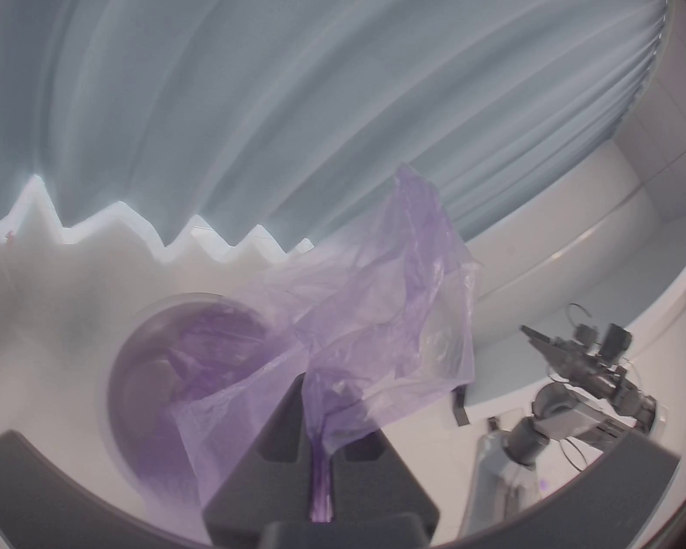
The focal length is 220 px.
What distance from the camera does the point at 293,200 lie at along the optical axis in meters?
0.560

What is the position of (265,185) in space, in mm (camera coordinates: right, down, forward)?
(-154, -180, 412)

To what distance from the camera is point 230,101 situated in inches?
8.35

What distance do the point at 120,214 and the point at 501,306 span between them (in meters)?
2.644

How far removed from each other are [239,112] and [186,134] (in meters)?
0.093

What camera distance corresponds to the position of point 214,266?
0.516 metres

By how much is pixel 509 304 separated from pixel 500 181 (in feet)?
4.813

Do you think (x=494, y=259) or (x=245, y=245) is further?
(x=494, y=259)

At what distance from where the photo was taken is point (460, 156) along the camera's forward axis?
2.017ft

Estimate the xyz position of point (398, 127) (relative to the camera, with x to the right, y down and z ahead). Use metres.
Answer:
(0.137, -0.334, 0.451)

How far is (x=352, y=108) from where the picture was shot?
323 millimetres

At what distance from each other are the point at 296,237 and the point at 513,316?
7.470ft

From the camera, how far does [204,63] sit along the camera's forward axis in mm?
177

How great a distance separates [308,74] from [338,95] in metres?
0.063

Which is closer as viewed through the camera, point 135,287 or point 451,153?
point 135,287

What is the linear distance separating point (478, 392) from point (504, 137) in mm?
1537

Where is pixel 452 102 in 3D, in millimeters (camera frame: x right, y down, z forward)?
(265, -387, 410)

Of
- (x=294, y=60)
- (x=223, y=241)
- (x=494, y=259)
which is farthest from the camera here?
(x=494, y=259)

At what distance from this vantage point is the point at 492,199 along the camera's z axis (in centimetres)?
119.5

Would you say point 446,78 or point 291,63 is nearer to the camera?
point 291,63

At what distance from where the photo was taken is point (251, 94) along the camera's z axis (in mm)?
206

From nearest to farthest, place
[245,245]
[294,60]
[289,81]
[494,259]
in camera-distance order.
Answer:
[294,60]
[289,81]
[245,245]
[494,259]

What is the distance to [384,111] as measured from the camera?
1.372 feet
